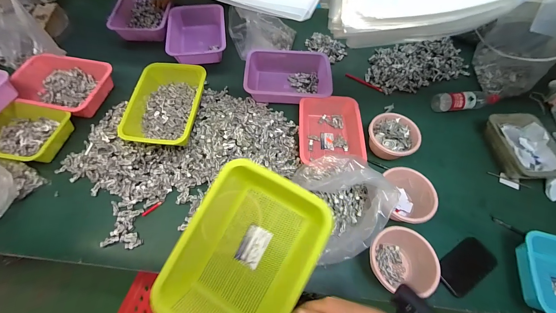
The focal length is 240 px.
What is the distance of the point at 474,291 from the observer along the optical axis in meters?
0.584

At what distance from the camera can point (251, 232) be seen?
1.410ft

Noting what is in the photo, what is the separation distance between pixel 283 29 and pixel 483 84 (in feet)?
2.632

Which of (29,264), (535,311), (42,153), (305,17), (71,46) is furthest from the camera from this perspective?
(29,264)

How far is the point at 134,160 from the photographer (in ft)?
2.219

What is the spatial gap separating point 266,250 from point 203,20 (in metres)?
1.014

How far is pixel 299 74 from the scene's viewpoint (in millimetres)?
920

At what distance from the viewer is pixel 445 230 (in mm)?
681

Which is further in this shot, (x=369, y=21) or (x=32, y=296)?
(x=32, y=296)

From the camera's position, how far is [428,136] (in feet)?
2.537

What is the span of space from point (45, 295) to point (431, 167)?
1694 millimetres

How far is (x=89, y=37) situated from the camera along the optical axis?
104.5 centimetres

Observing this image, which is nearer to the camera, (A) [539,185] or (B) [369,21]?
(B) [369,21]

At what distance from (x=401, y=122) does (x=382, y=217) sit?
13.79 inches

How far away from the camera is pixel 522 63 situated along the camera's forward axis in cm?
89.4

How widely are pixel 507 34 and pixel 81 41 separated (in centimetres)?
168.5

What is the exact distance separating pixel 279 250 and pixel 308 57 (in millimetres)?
730

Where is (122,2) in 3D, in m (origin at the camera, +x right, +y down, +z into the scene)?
(-0.653, -0.642, 0.999)

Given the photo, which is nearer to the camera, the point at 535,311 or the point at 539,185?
the point at 535,311

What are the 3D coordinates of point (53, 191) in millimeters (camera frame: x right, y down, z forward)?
(-645, 99, 686)

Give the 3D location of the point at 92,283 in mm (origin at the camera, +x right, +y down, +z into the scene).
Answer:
(-899, 616, 1156)

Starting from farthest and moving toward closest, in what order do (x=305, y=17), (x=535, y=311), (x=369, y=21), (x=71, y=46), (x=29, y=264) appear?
1. (x=29, y=264)
2. (x=71, y=46)
3. (x=535, y=311)
4. (x=369, y=21)
5. (x=305, y=17)

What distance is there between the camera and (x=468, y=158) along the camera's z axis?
758mm
